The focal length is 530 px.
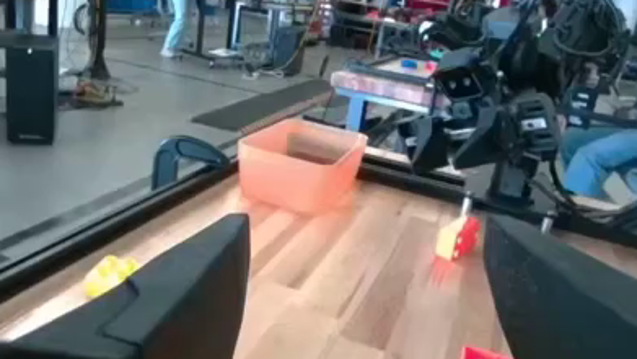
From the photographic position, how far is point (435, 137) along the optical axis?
0.57 meters

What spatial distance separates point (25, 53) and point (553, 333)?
3.63m

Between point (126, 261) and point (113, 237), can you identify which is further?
point (113, 237)

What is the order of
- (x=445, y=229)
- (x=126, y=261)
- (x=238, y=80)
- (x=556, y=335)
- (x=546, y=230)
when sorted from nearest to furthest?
(x=556, y=335), (x=126, y=261), (x=445, y=229), (x=546, y=230), (x=238, y=80)

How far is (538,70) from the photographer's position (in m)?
0.58

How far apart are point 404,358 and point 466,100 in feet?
0.96

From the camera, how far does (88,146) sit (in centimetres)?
340.2

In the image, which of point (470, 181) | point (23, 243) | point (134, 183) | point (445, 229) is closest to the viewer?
point (445, 229)

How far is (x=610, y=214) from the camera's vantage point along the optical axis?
727 mm

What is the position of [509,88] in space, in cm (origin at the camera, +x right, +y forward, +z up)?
(21.2, 57.9, 10.1)

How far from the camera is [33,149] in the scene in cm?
320.3

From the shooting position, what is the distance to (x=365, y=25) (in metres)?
4.85

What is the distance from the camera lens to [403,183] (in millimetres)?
778

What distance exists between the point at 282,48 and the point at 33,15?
2.21m

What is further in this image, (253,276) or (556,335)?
(253,276)

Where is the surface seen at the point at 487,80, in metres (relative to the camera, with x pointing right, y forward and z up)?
(0.181, 0.555, 0.105)

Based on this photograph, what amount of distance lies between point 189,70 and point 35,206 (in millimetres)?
3190

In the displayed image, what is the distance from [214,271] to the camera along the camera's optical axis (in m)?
0.08

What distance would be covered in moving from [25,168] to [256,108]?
6.961 ft

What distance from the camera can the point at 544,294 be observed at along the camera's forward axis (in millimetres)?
84

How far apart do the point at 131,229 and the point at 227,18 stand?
5.25 metres

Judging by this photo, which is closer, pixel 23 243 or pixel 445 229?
pixel 445 229

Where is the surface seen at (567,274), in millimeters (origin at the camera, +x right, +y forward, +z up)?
(37, 79, -14)
